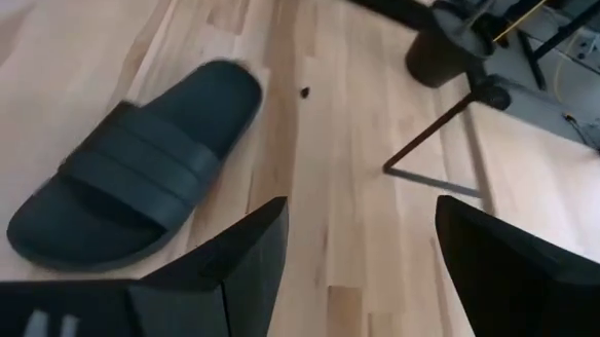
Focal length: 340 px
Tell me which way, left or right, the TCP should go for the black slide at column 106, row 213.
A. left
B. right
A.
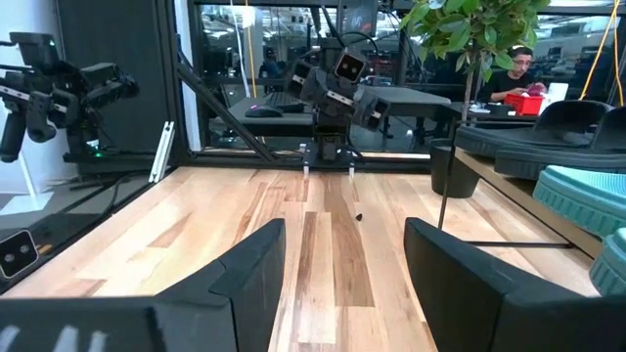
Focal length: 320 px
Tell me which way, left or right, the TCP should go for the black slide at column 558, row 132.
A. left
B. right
B.
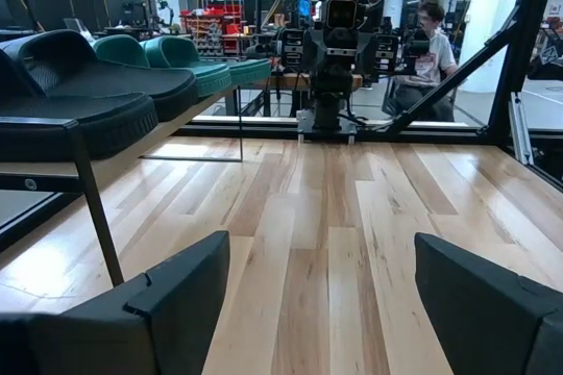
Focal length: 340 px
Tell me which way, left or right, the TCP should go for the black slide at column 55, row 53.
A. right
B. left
B.
